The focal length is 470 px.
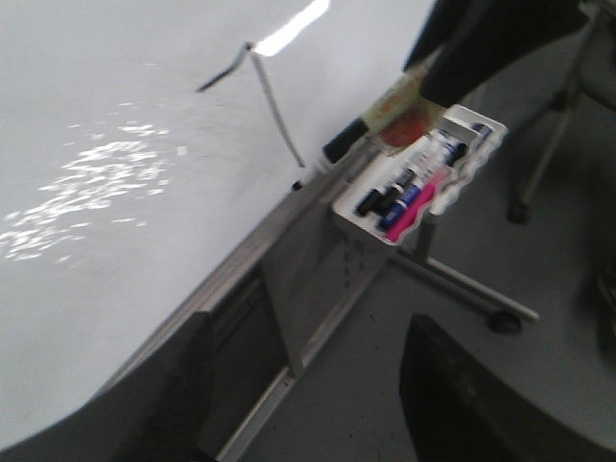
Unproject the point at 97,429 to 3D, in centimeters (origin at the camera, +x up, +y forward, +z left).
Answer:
(-3.0, 6.6, 2.9)

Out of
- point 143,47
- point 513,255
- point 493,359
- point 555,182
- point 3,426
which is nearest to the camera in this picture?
point 3,426

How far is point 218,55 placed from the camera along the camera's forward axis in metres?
0.31

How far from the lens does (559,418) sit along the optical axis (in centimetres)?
102.2

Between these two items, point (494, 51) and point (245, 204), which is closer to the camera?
point (494, 51)

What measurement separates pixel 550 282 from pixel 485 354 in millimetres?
270

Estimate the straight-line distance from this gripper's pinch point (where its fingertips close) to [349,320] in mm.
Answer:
1080

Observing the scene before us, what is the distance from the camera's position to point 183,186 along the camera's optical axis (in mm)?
299

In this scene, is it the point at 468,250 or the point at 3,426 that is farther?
the point at 468,250

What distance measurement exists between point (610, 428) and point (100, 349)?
3.676 feet

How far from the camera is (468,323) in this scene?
1.15 meters

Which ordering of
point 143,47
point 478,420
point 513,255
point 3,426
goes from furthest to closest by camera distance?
point 513,255
point 143,47
point 3,426
point 478,420

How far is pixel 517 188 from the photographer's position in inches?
54.54

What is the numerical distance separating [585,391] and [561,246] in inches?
14.72

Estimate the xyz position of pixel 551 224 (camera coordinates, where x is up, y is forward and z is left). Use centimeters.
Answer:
(-3.5, 130.7, -66.4)

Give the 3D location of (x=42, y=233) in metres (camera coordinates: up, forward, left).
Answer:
(-0.011, 0.253, 0.141)

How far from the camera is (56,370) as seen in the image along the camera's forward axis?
0.26m

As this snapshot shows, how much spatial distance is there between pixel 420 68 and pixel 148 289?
197 mm

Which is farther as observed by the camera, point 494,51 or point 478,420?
point 494,51

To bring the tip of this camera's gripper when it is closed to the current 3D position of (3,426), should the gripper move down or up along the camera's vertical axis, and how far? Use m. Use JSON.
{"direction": "down", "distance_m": 0.076}

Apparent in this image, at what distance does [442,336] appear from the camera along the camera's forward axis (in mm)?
100

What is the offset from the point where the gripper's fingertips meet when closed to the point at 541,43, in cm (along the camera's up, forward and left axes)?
(10.6, 9.3, -10.2)

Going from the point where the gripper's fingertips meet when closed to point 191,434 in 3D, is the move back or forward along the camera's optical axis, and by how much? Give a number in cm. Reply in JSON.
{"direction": "back", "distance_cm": 2.1}

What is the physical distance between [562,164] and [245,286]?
1.31 m

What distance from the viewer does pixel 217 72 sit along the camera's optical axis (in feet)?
1.02

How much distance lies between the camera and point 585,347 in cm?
111.0

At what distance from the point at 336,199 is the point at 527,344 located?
842mm
